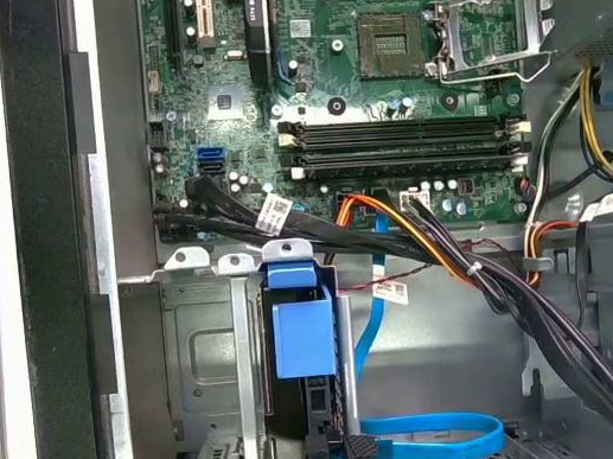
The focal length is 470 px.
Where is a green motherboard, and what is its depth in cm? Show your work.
Position in the image: (350, 45)
Endpoints: (148, 104), (522, 104)
Apparent size = 522 - 148 = 374 px
Actual size ~ 24.6 cm
Distance from the camera = focal length * actual size / apparent size = 470 * 24.6 / 374 = 30.9 cm
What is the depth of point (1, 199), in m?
0.144
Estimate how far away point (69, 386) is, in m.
0.144
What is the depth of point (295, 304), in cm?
16.4
